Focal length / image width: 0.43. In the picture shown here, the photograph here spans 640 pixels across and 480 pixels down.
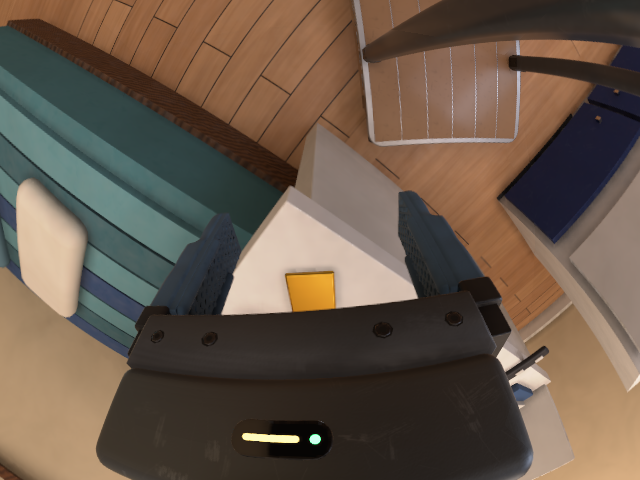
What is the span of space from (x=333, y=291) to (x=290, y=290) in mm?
49

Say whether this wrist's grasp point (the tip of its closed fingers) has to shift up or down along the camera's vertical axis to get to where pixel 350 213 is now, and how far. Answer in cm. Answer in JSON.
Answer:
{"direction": "up", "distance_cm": 3.0}

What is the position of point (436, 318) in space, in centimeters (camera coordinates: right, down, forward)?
(2.8, 1.9, 5.9)

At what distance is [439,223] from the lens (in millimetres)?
109

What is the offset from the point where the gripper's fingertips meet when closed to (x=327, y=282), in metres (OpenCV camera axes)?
(0.011, 0.057, 0.147)

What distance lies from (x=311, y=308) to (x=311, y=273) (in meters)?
0.055

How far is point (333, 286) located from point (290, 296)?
52mm

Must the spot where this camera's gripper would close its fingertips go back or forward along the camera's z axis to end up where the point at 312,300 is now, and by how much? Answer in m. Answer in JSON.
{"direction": "forward", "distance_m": 0.163}

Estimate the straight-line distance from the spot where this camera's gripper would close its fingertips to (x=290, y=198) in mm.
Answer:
115

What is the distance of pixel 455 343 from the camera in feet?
0.173

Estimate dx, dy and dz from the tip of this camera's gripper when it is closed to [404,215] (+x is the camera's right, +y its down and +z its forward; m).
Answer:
(0.045, -0.003, -0.022)

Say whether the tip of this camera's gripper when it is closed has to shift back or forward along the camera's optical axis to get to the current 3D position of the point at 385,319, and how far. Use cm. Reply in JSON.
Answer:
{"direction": "back", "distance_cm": 9.1}

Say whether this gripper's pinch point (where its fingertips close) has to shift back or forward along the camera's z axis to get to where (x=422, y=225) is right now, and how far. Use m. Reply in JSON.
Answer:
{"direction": "back", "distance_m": 0.042}

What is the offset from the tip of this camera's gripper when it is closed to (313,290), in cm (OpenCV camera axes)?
(-0.4, 6.7, 15.4)

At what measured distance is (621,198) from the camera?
48.7 centimetres

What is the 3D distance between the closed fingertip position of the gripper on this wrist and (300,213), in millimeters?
108

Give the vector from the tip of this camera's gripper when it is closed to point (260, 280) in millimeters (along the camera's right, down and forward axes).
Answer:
(-65, 56, 154)

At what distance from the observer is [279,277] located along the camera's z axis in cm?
30.4

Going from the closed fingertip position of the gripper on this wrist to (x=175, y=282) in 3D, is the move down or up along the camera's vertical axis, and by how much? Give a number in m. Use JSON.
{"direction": "down", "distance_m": 0.027}

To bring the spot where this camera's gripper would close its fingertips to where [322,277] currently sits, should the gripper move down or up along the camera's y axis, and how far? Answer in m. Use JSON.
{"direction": "down", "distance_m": 0.051}
